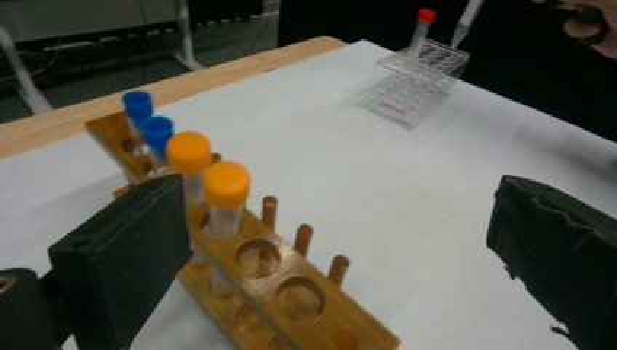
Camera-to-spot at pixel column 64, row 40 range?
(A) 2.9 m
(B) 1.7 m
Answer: B
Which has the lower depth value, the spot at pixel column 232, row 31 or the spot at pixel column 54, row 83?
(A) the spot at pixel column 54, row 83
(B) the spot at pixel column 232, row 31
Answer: A
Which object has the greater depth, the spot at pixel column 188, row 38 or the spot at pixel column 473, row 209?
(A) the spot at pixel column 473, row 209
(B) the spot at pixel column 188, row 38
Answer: B
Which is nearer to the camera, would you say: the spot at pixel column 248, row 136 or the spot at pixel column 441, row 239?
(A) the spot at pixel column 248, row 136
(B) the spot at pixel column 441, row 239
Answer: B
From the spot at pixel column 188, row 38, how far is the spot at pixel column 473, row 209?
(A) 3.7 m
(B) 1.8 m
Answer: B
